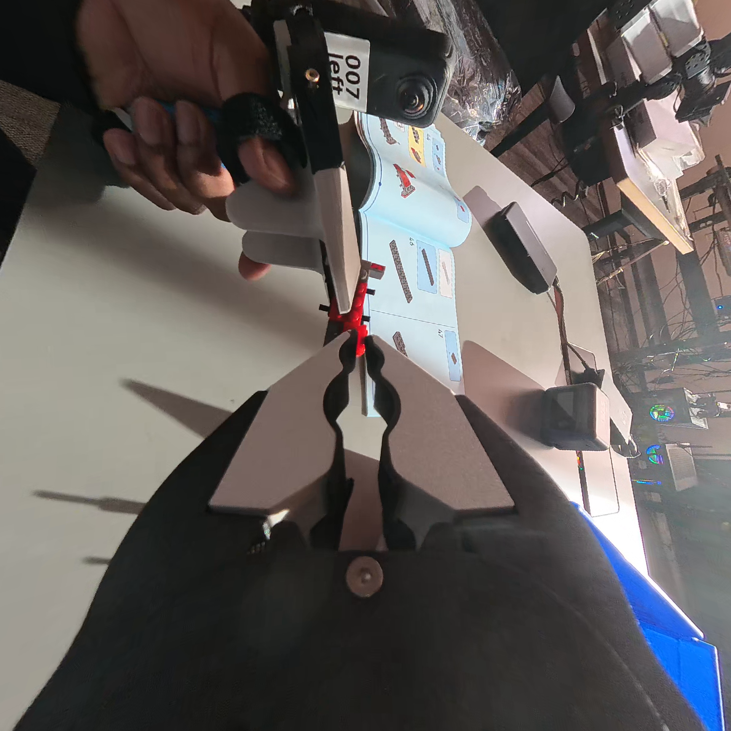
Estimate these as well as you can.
[request] Which is nearest the camera out of point (67, 139) and point (490, 199)?
[reply] Point (67, 139).
[request] Can you tell me whether point (690, 133) or point (671, 68) is closer to the camera?
[reply] Point (671, 68).
[request] What's the range from the camera to point (363, 532)?
[reply] Approximately 23.5 centimetres.
[request] please estimate depth for point (132, 374)
[reply] Approximately 17.6 centimetres.
[request] dist point (363, 532) to point (132, 374)?
[reply] Approximately 19.0 centimetres.
[request] how far is it point (690, 133) to point (67, 139)
[reply] Approximately 183.3 centimetres.
[request] For this image, determine the depth of point (49, 340).
[reply] Approximately 16.0 centimetres.
